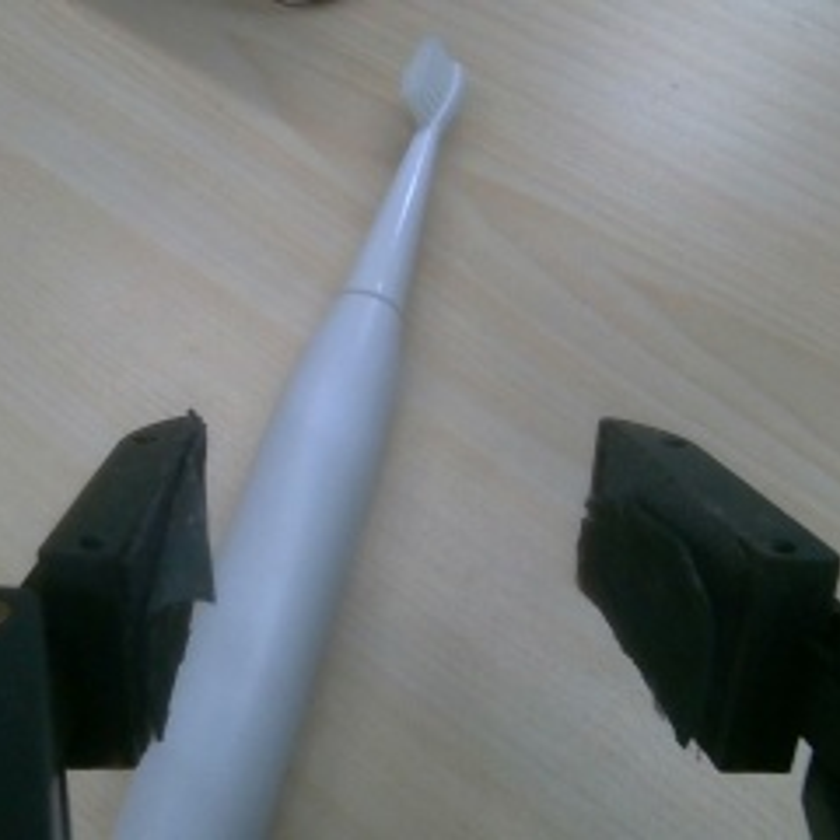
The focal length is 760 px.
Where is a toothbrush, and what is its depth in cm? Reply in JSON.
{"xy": [201, 796], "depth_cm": 13.2}
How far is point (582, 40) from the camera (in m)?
0.225
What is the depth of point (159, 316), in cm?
19.0
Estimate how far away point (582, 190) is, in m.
0.204
